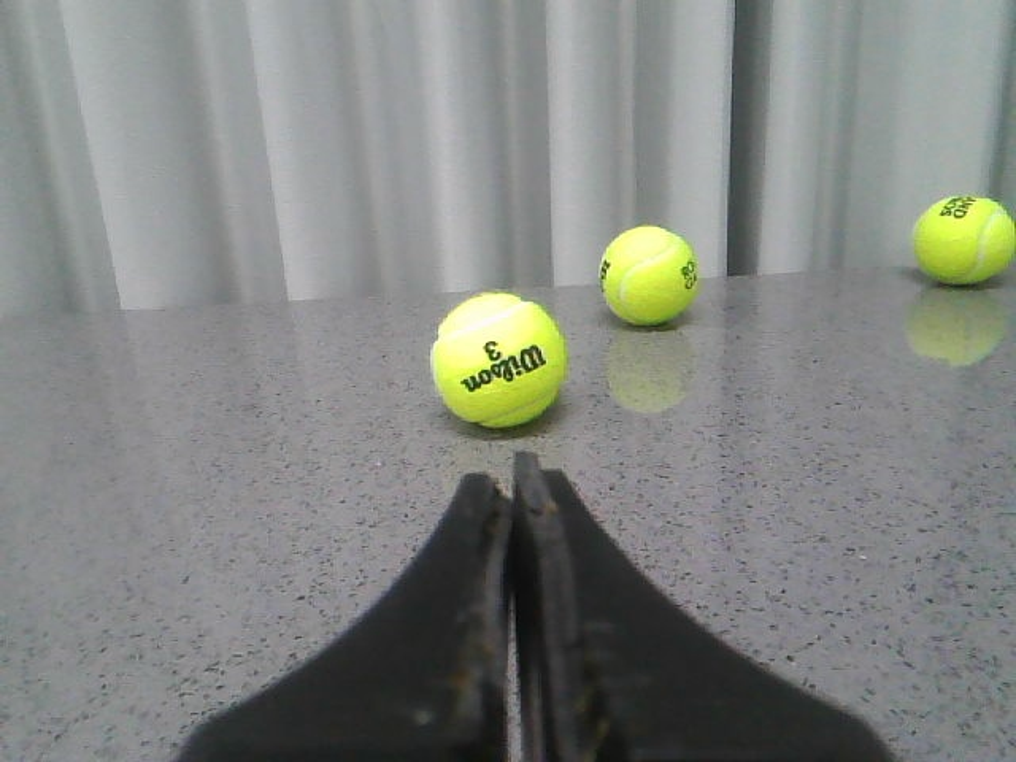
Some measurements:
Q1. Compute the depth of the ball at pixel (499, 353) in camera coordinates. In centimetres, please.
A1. About 36 cm from the camera.

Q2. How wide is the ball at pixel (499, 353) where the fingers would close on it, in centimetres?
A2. Something like 7 cm.

